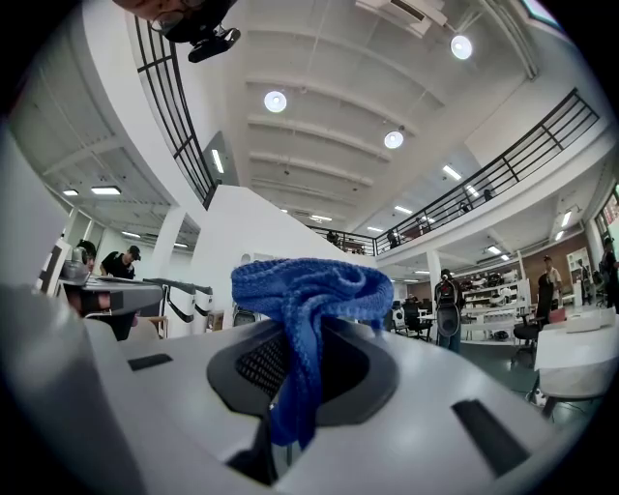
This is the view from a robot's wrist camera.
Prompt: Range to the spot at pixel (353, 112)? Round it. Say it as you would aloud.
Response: ten feet

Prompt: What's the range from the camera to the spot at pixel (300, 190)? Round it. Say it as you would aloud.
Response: twenty-one feet

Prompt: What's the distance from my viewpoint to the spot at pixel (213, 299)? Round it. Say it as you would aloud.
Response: eight feet

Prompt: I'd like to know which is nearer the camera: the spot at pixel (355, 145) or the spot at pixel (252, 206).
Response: the spot at pixel (252, 206)

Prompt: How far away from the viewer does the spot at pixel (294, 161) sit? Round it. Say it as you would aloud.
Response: sixteen feet

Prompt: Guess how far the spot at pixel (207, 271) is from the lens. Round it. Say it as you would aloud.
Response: eight feet

